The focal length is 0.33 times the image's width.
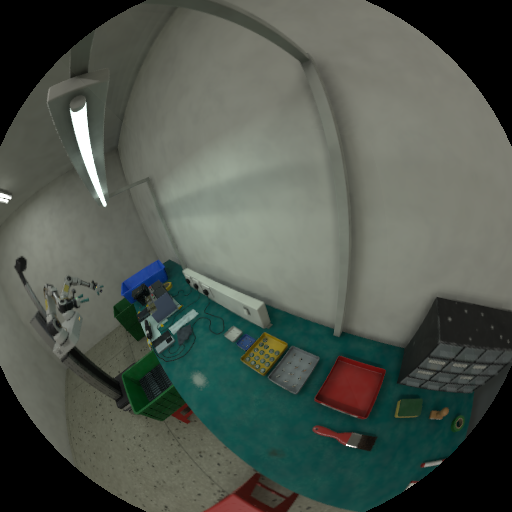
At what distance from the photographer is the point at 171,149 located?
74.7 cm

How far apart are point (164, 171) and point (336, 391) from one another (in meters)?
1.479

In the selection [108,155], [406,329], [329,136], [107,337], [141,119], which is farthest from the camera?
[107,337]

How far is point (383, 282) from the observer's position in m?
0.406

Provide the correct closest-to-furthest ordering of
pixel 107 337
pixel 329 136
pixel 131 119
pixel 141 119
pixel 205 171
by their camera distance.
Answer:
pixel 329 136
pixel 205 171
pixel 141 119
pixel 131 119
pixel 107 337

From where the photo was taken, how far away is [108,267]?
6.387ft

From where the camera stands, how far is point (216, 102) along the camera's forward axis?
42.3 cm

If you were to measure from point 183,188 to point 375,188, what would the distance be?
0.936 metres

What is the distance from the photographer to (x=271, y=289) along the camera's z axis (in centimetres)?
81.1

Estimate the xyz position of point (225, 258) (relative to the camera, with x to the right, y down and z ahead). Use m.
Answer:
(-0.175, 0.014, 0.951)

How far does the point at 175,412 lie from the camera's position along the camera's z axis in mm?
744

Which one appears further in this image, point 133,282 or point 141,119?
point 133,282

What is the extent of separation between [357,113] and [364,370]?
2.584 feet

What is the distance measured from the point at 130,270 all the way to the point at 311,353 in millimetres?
2867

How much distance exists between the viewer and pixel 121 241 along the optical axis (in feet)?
6.824

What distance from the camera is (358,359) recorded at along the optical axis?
1.556 feet

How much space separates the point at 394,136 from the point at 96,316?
11.811 ft

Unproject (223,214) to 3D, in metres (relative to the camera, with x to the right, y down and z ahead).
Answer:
(-0.150, -0.192, 0.749)

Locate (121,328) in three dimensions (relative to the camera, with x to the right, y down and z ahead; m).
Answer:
(-2.287, 1.233, 2.014)

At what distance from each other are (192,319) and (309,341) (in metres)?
0.681

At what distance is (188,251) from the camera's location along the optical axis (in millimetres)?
1319

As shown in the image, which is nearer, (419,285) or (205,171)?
(419,285)

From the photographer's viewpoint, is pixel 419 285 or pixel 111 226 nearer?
pixel 419 285
